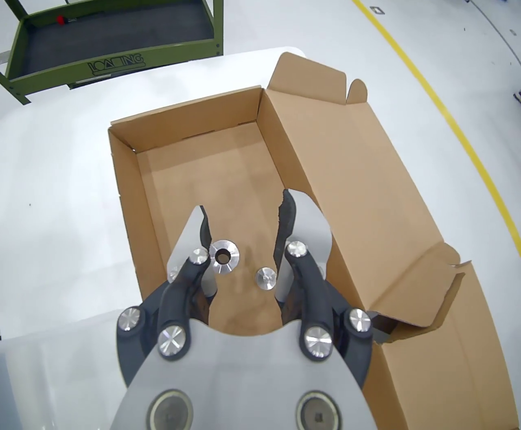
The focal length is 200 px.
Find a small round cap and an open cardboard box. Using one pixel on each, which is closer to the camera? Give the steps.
Small round cap: pixel (266, 277), depth: about 26.1 cm
Open cardboard box: pixel (187, 163), depth: about 30.6 cm
Compare the depths: 26.1 < 30.6
Closer: small round cap
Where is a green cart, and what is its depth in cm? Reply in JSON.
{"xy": [109, 29], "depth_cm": 61.3}
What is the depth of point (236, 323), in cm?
24.9
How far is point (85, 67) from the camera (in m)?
0.529
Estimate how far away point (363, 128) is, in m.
0.363
